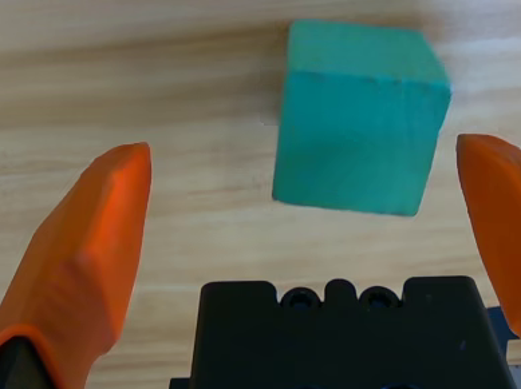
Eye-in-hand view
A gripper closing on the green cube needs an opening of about 40 mm.
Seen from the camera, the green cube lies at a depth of 130 mm.
